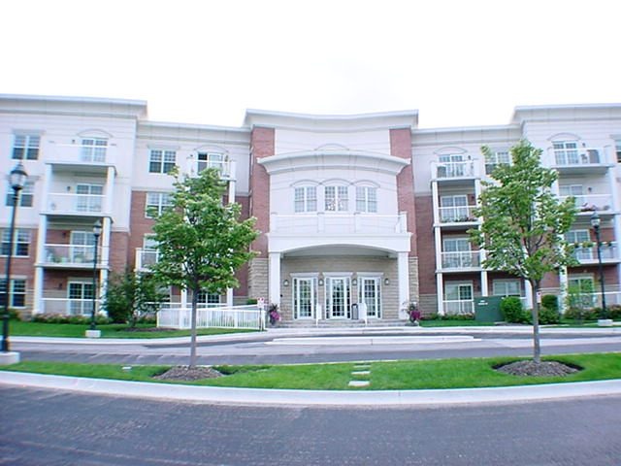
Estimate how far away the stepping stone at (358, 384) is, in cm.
908.2
